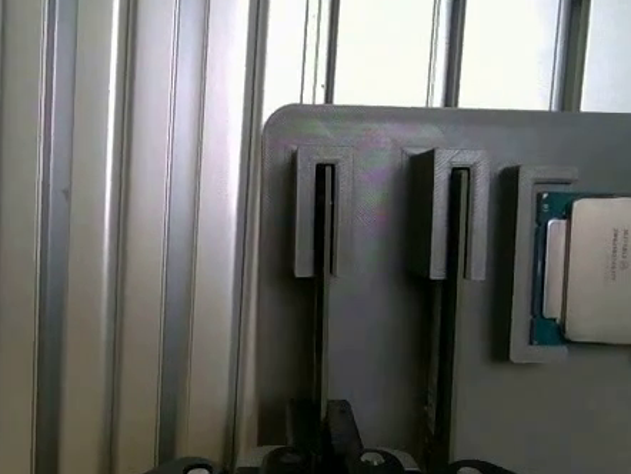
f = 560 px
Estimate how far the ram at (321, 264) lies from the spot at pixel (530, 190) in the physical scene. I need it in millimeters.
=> around 64 mm
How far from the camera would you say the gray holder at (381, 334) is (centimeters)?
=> around 17.4 cm
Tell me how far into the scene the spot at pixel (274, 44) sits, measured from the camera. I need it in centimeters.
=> around 17.6 cm
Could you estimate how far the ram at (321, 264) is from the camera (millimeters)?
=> around 151 mm
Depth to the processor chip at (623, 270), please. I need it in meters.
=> around 0.166 m
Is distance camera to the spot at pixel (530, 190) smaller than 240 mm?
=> yes
